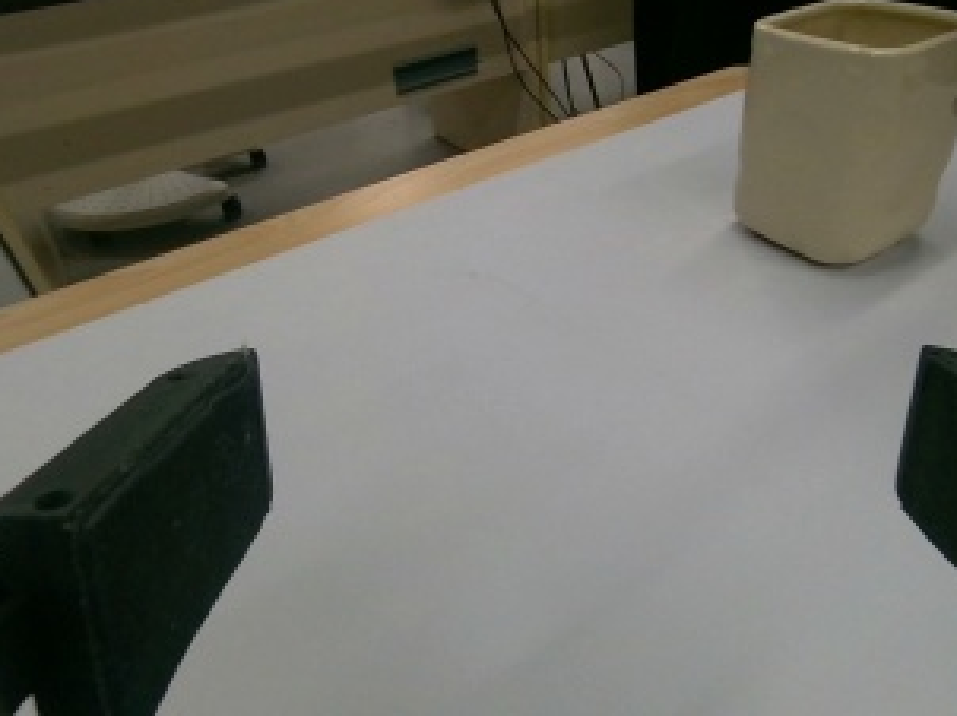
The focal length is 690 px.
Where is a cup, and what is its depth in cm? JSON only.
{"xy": [863, 61], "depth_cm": 28.1}
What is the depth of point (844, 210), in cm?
31.9
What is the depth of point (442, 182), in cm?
51.1
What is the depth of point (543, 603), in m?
0.210
